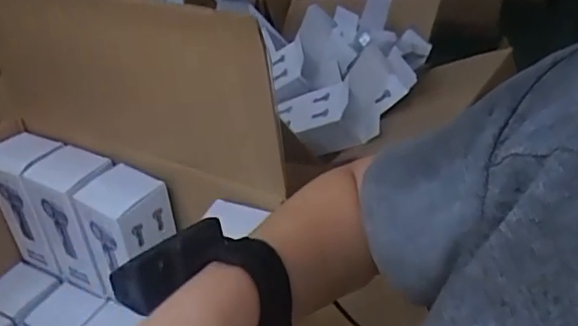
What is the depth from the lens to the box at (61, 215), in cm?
68.9
